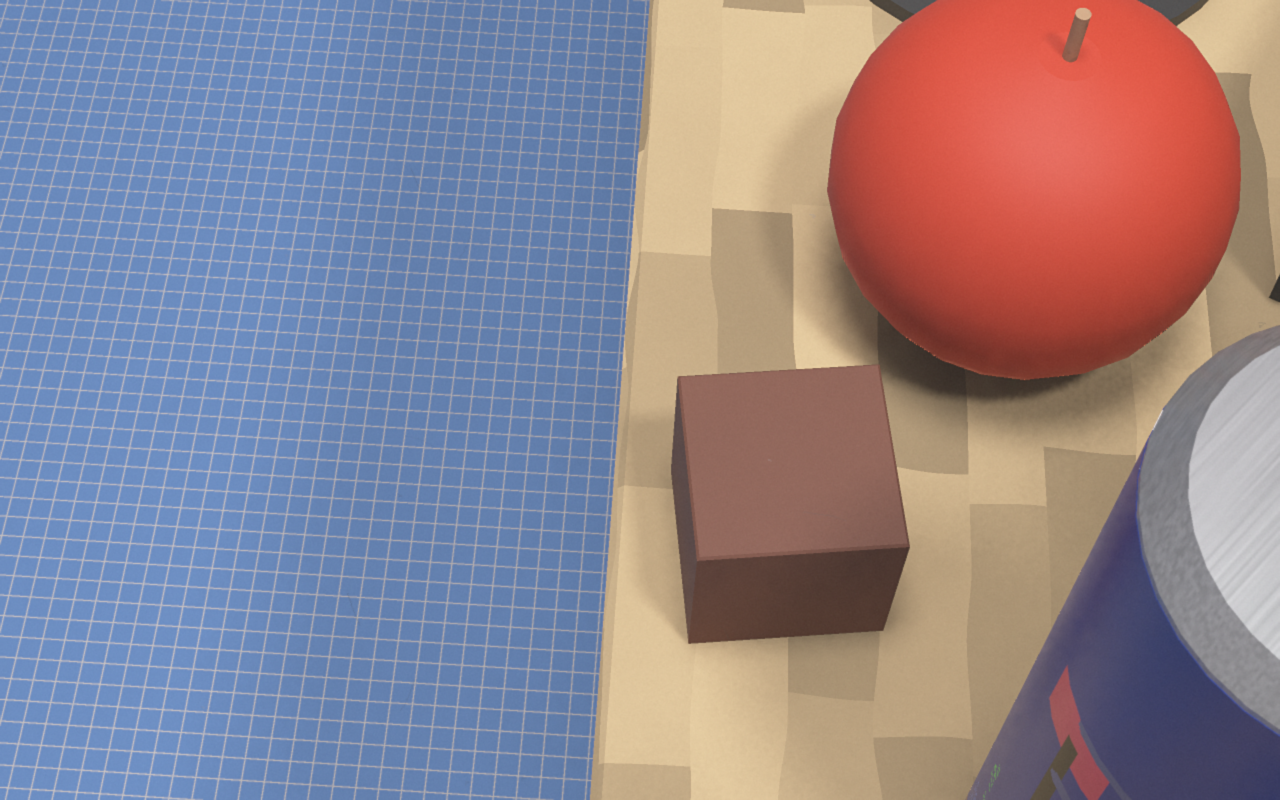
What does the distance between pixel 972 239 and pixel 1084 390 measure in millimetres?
59

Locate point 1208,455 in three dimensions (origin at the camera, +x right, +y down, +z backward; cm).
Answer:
(5.8, 0.6, -19.7)

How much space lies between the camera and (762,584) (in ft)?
1.021

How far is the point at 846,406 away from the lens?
0.315 meters

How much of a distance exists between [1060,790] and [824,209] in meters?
0.164

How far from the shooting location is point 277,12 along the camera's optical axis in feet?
4.918

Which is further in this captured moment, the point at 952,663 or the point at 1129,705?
the point at 952,663

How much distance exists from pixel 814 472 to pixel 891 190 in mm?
49

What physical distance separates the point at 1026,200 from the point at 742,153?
0.289 ft

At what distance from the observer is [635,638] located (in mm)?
331

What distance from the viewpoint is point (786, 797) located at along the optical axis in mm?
317

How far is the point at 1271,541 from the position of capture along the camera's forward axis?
19.2cm

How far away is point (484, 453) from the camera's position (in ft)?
4.286

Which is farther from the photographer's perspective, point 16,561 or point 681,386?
point 16,561

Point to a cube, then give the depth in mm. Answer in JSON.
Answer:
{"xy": [786, 503], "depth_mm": 306}

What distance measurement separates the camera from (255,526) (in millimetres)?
1276

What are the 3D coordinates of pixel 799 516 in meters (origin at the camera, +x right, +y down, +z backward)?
(0.025, 0.018, -0.305)

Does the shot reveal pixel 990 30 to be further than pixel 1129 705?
Yes
